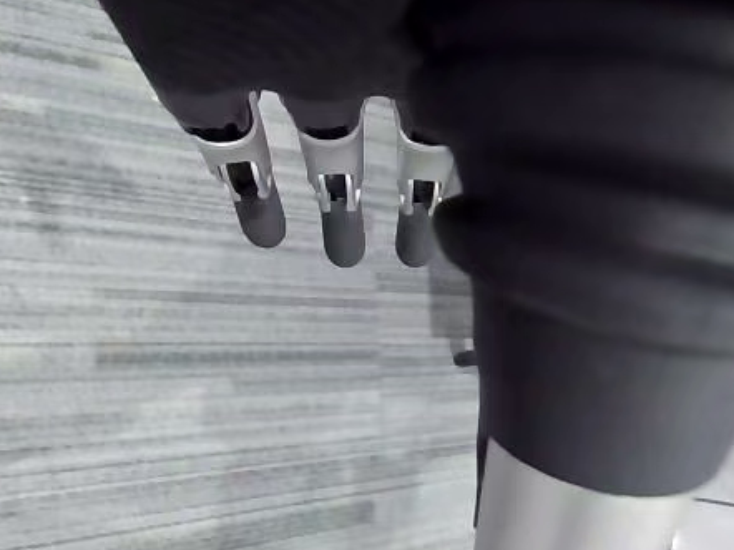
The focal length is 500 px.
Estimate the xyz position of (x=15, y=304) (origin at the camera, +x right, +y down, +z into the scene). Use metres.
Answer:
(-0.359, 0.034, 0.578)

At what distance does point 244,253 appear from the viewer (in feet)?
2.213

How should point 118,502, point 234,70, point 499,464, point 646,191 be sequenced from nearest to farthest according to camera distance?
point 646,191, point 499,464, point 234,70, point 118,502

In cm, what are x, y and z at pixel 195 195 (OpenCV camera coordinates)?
(-20.5, -9.5, 66.5)

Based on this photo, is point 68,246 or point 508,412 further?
point 68,246

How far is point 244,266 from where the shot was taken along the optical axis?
0.672 meters

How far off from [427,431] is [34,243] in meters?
0.535

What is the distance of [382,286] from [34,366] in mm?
416

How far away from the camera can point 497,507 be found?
6.6cm

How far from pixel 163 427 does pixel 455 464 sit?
16.40 inches

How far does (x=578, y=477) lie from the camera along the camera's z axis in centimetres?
5.6

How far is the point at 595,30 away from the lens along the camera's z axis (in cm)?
4.4

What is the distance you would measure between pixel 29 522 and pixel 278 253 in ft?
1.289

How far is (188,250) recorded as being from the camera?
650 millimetres

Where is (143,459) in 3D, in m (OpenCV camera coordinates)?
(-0.250, 0.210, 0.592)

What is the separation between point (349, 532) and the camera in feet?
2.187

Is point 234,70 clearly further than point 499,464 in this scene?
Yes

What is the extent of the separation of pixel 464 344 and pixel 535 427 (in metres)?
0.757

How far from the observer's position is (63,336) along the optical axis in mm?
588

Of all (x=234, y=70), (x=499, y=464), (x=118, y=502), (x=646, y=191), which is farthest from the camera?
(x=118, y=502)

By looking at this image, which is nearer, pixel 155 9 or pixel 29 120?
pixel 155 9

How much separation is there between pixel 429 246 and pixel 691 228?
0.129m

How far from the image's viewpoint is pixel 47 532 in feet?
1.802
